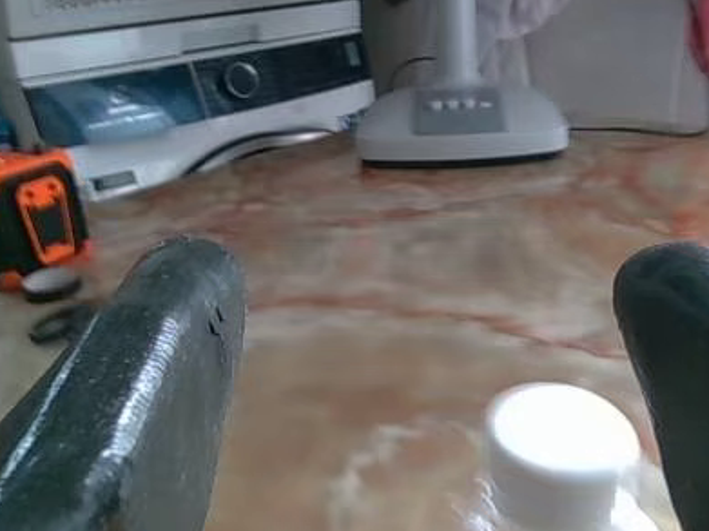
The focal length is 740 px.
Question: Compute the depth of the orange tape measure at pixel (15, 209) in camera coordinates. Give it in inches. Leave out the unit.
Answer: 21.6

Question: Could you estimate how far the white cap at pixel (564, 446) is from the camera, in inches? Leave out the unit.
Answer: 5.7

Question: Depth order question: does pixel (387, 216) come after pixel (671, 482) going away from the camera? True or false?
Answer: True.

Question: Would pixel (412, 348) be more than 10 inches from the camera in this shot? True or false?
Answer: True.

